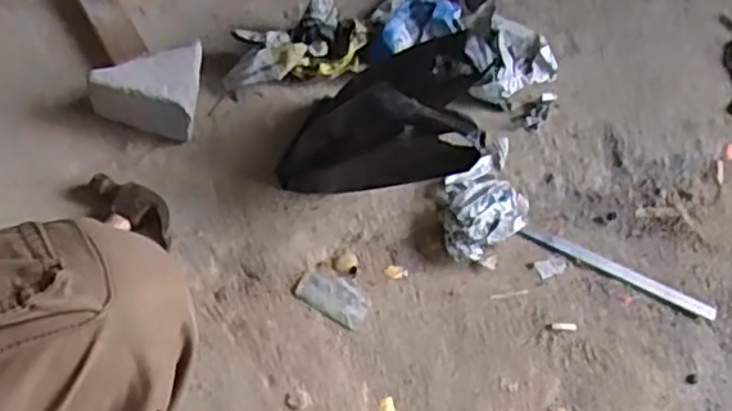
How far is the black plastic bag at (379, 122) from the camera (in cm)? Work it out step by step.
Endpoints: (277, 176), (474, 121)
Physical size ~ 24.4 cm
Size in pixels = sqrt((474 - 277)**2 + (176 - 121)**2) = 205 px
Focal length ~ 720 px
Distance = focal length * physical size / size in pixels = 720 * 24.4 / 205 = 85.7 cm
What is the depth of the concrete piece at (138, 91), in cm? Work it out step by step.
Endpoints: (88, 90), (199, 90)
Physical size ~ 13.9 cm
Size in pixels = 199 - 88 = 111 px
Distance = focal length * physical size / size in pixels = 720 * 13.9 / 111 = 90.2 cm
